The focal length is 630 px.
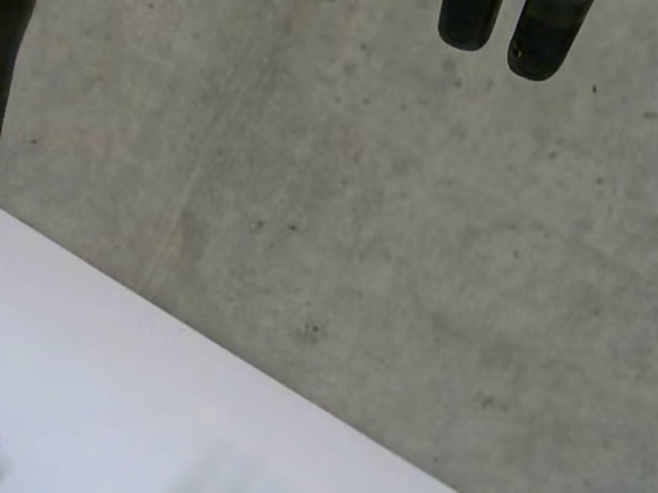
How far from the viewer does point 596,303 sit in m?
0.665

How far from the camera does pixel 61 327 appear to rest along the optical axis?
1.996 feet

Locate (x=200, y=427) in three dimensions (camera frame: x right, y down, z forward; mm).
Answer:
(-119, 166, 579)

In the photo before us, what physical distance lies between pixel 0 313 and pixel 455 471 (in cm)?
50.7

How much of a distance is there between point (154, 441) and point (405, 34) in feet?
1.542

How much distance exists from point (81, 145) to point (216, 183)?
18.3cm

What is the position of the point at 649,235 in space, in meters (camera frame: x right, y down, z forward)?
(0.318, -0.012, 0.645)

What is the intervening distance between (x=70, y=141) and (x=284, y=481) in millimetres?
472

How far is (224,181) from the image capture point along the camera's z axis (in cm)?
71.7

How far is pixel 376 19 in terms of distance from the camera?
0.660 meters

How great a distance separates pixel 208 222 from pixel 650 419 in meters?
0.514

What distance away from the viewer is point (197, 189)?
725 mm

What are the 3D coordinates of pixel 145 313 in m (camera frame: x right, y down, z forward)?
(-0.216, 0.078, 0.724)

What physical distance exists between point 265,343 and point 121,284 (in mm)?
194

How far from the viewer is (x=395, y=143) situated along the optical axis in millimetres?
676

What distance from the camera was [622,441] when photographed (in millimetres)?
681

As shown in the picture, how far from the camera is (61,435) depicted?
47.6 centimetres

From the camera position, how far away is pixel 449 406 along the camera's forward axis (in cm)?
70.9
